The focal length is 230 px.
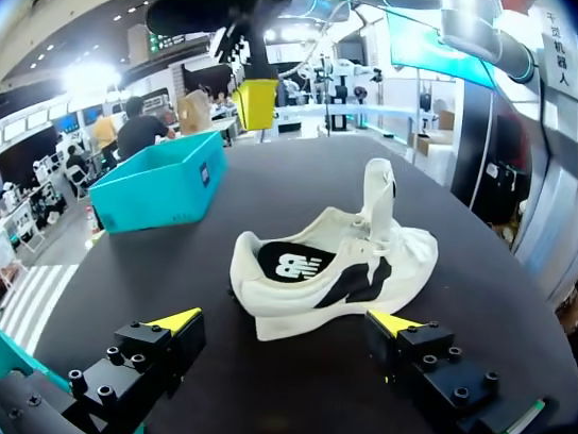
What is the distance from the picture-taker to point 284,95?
443.2 cm

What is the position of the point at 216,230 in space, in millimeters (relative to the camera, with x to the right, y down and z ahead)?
(-147, 26, 438)

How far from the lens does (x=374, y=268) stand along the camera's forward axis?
8.43 inches

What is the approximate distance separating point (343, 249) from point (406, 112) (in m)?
2.612

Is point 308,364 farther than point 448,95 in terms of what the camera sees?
No

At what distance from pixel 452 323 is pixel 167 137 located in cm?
234.3

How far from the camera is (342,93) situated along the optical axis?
2.783 metres

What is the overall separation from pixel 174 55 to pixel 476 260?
7.698 metres

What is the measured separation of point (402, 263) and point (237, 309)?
21.5cm

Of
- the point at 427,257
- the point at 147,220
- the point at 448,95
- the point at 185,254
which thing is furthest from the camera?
the point at 448,95

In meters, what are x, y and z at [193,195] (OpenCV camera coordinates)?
(-0.201, -0.048, 0.446)

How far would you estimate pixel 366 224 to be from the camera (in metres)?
0.248

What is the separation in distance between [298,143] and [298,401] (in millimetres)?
952

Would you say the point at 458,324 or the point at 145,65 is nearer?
the point at 458,324

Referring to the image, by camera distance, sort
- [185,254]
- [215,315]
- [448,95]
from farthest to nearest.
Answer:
[448,95], [185,254], [215,315]

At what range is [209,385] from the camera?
18.5 cm

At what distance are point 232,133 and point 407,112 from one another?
6.647 feet

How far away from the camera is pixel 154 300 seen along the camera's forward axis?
0.289 meters

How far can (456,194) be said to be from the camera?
65.93 inches

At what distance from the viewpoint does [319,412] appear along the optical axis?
0.517 ft

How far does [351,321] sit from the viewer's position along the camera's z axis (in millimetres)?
248

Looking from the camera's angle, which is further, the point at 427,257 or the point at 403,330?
the point at 427,257

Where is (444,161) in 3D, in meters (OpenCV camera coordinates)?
(1.435, -0.533, 1.671)
